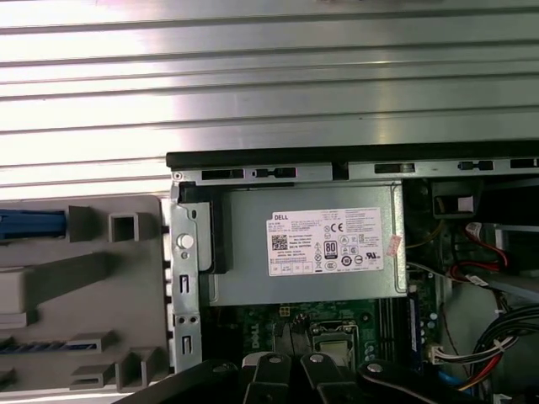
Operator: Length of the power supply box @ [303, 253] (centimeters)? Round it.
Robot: 11 centimeters
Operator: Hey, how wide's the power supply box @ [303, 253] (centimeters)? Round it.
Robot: 8 centimeters
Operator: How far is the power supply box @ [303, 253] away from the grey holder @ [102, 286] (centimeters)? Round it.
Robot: 26 centimeters
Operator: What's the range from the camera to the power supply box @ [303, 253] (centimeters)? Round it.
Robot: 22 centimeters
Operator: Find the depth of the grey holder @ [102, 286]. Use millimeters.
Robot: 367 millimeters
